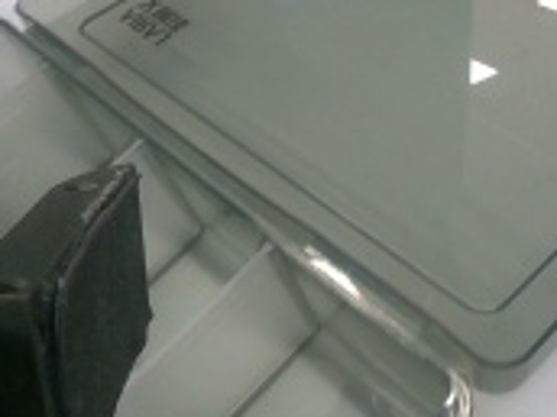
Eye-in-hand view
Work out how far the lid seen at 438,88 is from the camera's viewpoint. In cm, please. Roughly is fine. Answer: ~21 cm
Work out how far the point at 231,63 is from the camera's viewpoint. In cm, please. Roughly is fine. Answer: ~24 cm
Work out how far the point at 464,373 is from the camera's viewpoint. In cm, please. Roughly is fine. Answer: ~16 cm
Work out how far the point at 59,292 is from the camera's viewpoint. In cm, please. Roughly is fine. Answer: ~7 cm
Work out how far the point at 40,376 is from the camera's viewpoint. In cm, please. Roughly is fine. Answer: ~7 cm
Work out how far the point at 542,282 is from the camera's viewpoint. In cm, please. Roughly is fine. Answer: ~17 cm
